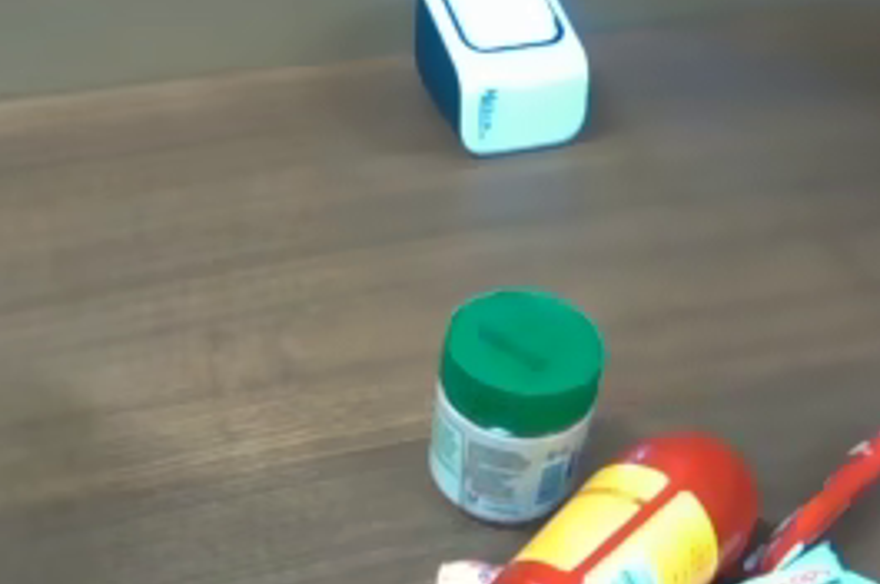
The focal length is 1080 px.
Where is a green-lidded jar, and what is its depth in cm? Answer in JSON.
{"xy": [523, 363], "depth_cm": 43.8}
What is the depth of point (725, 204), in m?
0.667
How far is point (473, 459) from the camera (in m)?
0.458
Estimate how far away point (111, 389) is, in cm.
54.4
